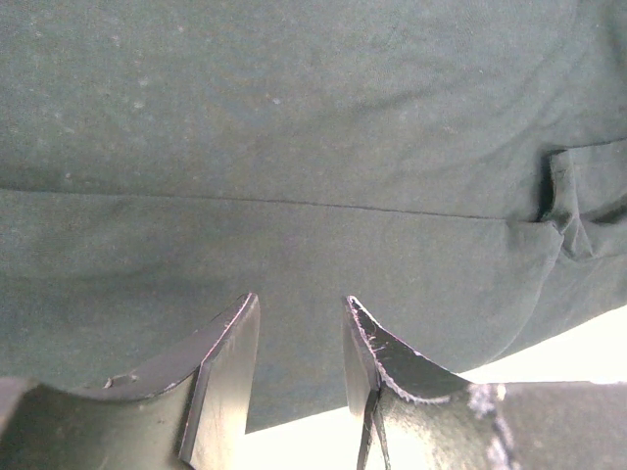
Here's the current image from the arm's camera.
<question>Is the black cloth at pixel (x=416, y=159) less than 0.07 metres from the gripper's fingertips? Return a boolean.</question>
<answer>false</answer>
